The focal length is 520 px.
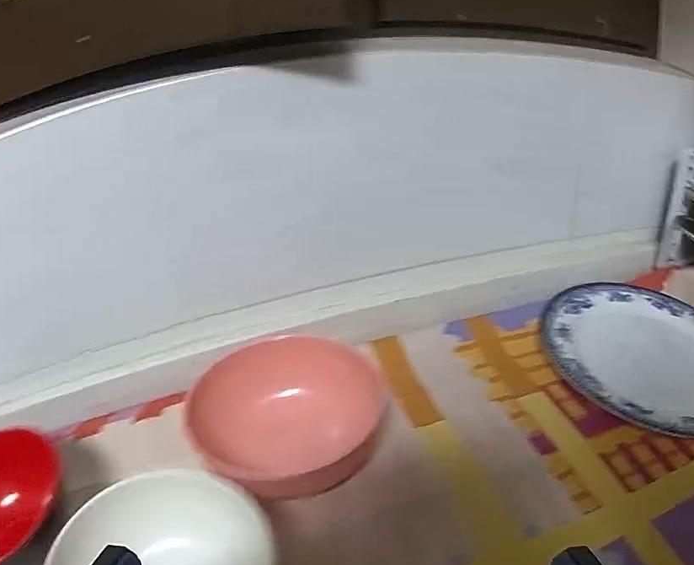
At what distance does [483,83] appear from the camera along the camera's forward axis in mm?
370

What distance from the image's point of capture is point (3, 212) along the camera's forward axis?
0.950ft

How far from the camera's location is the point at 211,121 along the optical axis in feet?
1.050

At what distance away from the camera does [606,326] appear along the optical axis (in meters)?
0.434

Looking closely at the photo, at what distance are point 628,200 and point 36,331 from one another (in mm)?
548

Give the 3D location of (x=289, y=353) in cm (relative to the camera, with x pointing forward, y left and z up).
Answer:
(35.5, 4.0, -4.9)

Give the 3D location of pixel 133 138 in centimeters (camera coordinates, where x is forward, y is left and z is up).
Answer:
(30.6, 13.4, 9.8)

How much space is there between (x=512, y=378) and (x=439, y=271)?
0.356 ft

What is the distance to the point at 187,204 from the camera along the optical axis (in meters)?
0.340

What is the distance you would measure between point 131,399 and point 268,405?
11.2cm

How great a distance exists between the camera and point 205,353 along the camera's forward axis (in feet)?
1.240

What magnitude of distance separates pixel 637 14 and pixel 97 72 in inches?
20.39

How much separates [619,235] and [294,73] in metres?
0.368

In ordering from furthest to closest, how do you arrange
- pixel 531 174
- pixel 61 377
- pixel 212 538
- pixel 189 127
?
pixel 531 174 > pixel 61 377 > pixel 189 127 > pixel 212 538

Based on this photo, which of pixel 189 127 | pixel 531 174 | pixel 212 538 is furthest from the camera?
pixel 531 174

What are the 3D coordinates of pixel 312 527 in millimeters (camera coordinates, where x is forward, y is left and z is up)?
(280, 21, -143)

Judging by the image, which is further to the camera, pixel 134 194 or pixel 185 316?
pixel 185 316

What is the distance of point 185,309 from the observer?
0.373 metres

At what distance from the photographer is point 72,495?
30.3 centimetres

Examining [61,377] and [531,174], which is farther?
[531,174]

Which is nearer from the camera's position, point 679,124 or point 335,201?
point 335,201

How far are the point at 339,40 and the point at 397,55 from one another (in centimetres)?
4.2

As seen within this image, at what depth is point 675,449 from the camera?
0.310m
